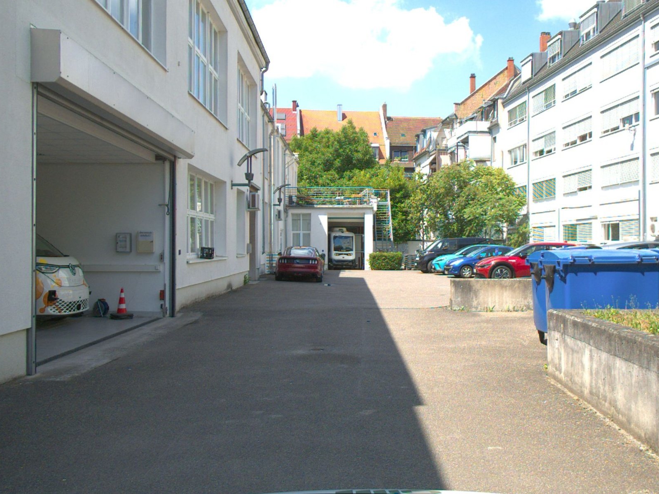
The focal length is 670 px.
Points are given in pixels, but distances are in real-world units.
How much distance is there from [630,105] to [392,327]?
29.1 metres

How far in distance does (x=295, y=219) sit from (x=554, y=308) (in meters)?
36.7

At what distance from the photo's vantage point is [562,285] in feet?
24.5

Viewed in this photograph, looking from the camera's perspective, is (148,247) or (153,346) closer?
(153,346)

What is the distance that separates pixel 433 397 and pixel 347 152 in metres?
67.9

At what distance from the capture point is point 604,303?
23.9ft

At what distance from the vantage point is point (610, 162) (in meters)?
37.1

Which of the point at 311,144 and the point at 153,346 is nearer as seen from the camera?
the point at 153,346

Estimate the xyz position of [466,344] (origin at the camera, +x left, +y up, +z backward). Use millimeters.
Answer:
(-2003, -1364, -9671)

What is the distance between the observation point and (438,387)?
6.71m

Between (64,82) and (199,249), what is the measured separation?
32.4ft

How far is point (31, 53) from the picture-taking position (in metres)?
7.53

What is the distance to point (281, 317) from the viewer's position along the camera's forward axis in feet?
44.3

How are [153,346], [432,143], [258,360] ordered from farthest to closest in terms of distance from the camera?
[432,143], [153,346], [258,360]

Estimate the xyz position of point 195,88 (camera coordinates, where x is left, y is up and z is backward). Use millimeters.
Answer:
(3321, 3741, -16562)

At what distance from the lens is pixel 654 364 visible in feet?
15.5

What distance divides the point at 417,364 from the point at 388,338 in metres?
2.52

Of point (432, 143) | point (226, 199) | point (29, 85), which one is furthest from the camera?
point (432, 143)

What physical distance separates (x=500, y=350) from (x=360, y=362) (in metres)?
2.12

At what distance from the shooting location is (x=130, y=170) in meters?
13.9

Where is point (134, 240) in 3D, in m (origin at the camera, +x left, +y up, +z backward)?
(4.05, 0.13, -13.94)

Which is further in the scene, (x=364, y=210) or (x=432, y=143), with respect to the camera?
(x=432, y=143)

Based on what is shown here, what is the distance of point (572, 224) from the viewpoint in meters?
42.3
